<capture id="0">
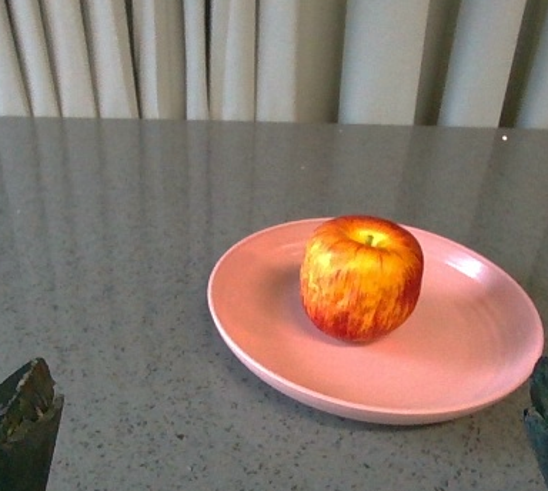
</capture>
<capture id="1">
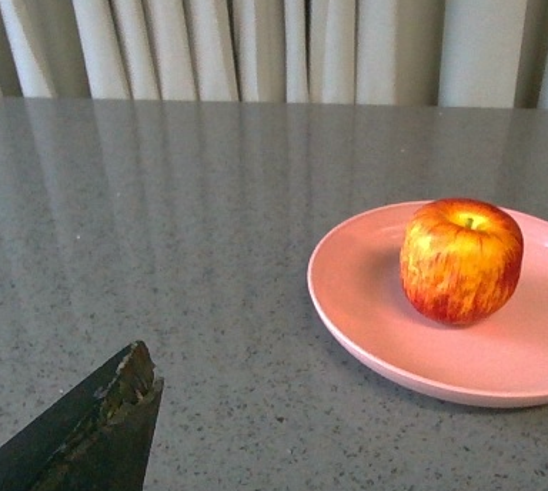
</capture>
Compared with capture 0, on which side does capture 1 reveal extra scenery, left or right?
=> Left.
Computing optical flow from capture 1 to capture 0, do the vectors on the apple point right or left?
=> Left.
